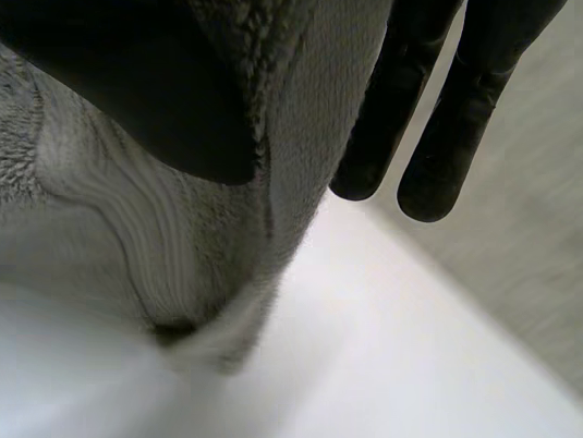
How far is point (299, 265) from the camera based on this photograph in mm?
417

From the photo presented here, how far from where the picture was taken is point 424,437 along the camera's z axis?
1.105 ft

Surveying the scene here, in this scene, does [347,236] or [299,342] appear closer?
[299,342]

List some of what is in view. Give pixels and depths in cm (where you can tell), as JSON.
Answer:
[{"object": "table", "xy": [403, 387], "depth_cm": 36.9}, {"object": "towel", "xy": [219, 229]}]

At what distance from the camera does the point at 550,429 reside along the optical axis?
1.444 feet

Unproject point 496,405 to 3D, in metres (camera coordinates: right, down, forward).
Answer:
(0.200, 0.182, 0.419)

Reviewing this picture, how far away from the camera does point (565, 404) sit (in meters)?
0.501

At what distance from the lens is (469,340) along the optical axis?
48.9 cm

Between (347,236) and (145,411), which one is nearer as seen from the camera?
(145,411)

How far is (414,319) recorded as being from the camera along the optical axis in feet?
1.512

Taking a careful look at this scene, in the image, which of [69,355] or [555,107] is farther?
[555,107]

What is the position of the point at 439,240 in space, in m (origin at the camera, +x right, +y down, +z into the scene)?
(0.221, 0.031, 0.642)

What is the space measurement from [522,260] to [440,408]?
30.5cm

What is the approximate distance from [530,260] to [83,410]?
1.845ft

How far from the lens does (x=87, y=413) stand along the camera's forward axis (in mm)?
234

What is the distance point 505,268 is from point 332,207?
270mm

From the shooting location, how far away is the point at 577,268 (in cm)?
55.6

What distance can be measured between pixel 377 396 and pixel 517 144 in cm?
39.6
